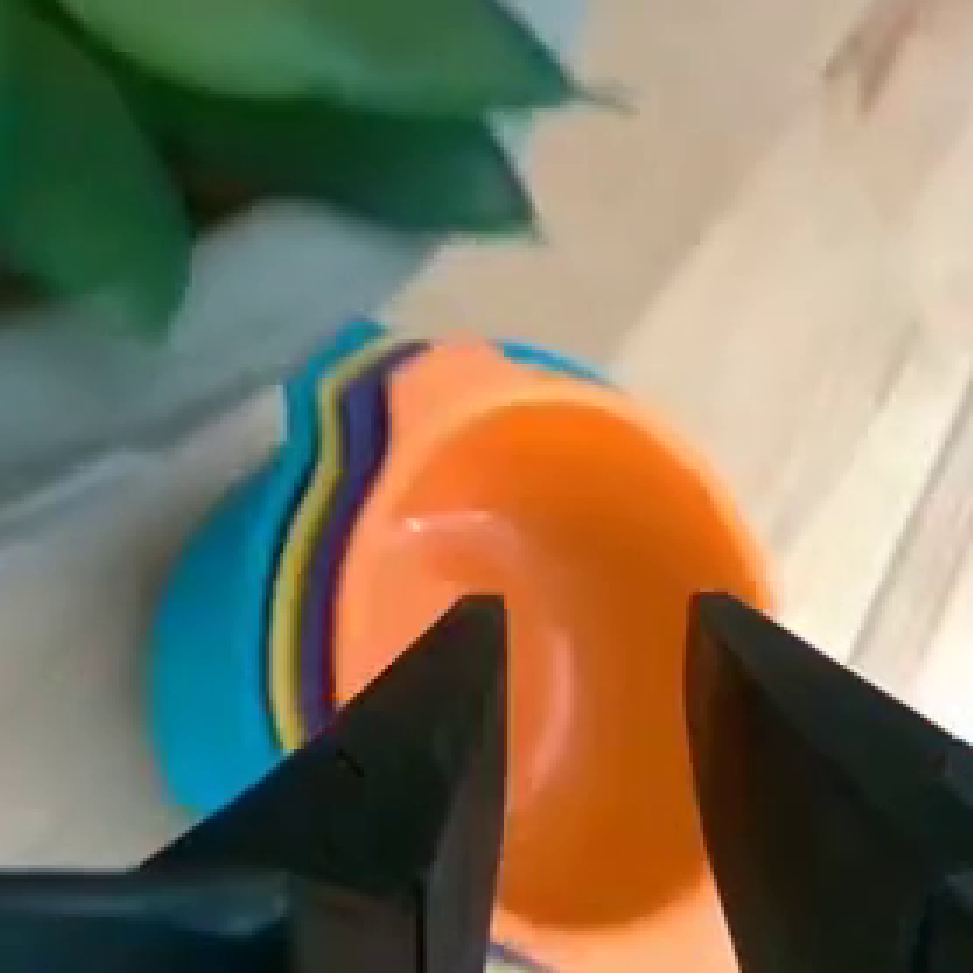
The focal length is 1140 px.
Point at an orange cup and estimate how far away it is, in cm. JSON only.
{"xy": [551, 509], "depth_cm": 18.1}
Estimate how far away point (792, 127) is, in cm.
31.6
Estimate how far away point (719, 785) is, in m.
0.092
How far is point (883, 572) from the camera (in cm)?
29.2
